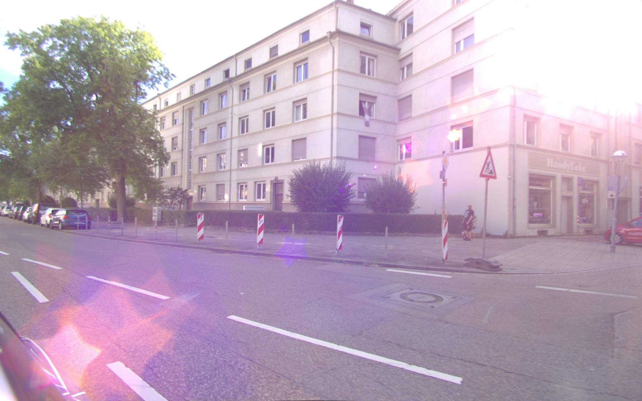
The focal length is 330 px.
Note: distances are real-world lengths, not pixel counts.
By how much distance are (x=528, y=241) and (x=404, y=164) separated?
10.3 metres

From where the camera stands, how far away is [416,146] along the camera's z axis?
23487 millimetres

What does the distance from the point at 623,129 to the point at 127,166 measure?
1447 inches

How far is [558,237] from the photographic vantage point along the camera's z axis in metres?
18.7

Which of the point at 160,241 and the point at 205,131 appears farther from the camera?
the point at 205,131

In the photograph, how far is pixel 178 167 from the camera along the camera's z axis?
3953cm

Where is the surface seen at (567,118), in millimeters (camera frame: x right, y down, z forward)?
(15061, -4701, 20012)

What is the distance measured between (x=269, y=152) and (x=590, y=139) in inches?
940

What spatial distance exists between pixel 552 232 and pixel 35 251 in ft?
80.5

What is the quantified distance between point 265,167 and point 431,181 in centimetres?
1344

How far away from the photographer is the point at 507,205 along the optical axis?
57.6 feet

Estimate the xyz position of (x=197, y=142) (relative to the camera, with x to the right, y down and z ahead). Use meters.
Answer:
(-12.94, -6.08, 36.48)

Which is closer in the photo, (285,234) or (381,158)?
(285,234)

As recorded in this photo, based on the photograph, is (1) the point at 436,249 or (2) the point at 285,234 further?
(2) the point at 285,234

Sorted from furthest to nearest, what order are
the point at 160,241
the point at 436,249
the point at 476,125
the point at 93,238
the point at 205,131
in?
the point at 205,131, the point at 476,125, the point at 93,238, the point at 160,241, the point at 436,249

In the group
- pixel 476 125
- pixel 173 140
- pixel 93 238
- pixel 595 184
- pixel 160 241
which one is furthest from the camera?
pixel 173 140

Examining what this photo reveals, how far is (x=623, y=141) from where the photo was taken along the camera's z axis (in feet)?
77.4

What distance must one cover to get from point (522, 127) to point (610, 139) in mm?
9565

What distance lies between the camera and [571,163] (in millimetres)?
20109

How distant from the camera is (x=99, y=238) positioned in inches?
650

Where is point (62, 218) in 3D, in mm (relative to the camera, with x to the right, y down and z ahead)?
(-16379, 1225, 21581)

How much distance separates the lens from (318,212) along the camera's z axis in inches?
738

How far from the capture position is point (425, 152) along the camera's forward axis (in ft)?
74.5
